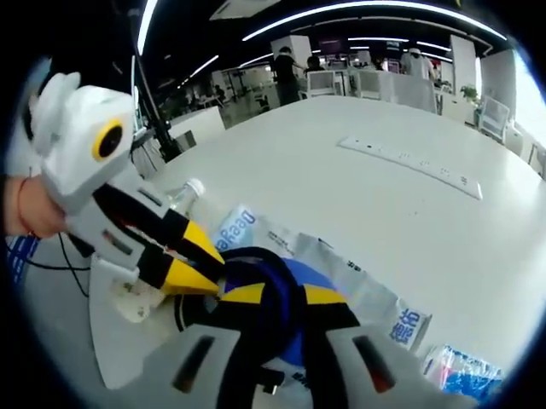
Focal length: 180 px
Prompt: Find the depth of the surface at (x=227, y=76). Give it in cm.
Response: 414.8 cm.

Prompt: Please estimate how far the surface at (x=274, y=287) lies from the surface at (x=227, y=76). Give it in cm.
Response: 590.4 cm.

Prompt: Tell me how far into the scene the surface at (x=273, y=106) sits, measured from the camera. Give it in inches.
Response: 146.6 in.

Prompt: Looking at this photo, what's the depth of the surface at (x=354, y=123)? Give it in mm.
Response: 412 mm.

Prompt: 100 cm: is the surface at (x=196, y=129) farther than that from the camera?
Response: Yes.

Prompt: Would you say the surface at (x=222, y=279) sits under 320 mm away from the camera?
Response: Yes.

